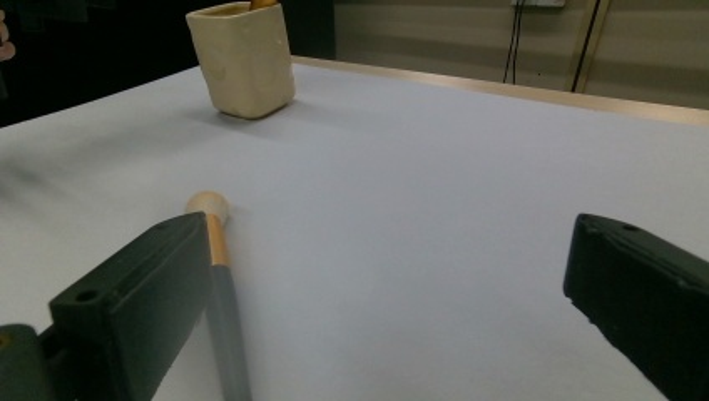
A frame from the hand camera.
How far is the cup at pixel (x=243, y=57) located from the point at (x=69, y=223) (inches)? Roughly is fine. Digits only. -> 8
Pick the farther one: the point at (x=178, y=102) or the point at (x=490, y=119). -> point at (x=178, y=102)
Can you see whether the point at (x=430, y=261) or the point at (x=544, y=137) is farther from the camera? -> point at (x=544, y=137)
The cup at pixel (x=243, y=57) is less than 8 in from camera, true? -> No.
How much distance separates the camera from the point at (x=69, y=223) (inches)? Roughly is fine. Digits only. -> 11
